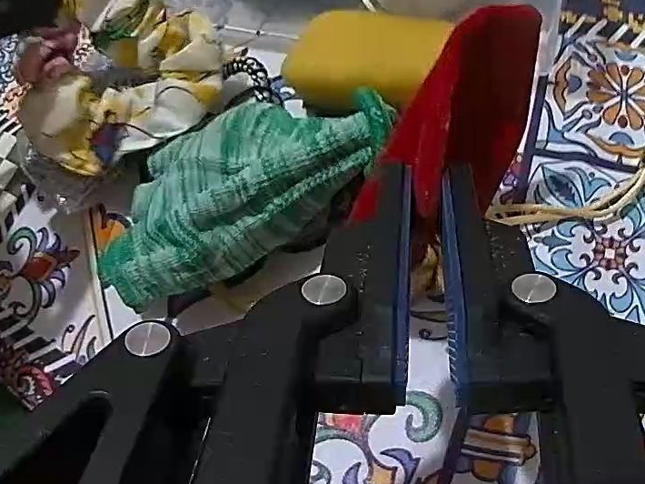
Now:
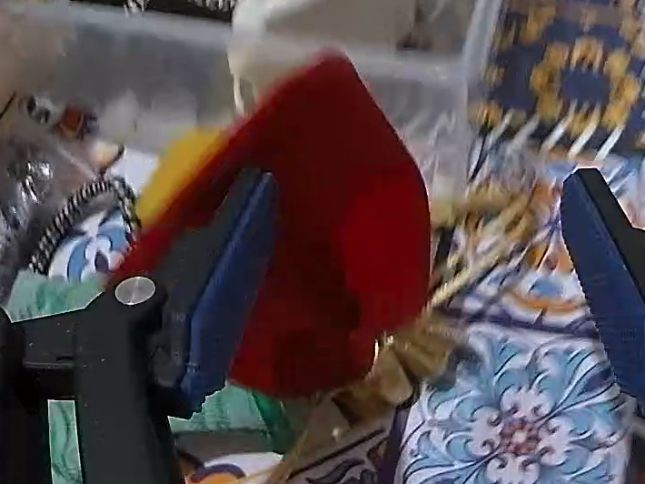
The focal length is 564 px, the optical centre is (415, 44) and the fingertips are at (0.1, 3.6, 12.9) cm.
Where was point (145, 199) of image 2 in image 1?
[293, 71]
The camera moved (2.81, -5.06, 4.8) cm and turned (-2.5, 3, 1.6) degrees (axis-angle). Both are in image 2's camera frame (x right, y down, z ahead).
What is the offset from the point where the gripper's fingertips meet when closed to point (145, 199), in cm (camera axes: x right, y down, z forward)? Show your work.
Same point in image 1: (293, 71)
Lens distortion: too large to triangulate
Depth by eye ≈ 16.1 cm
Right of the camera ≈ -8.7 cm
Down from the camera ≈ 5.0 cm
Offset = (right, down, depth) - fingertips = (-8.7, 5.0, 16.1) - (0.1, 3.6, 12.9) = (-8.8, 1.4, 3.2) cm
Would the fingertips close on that exact spot? no
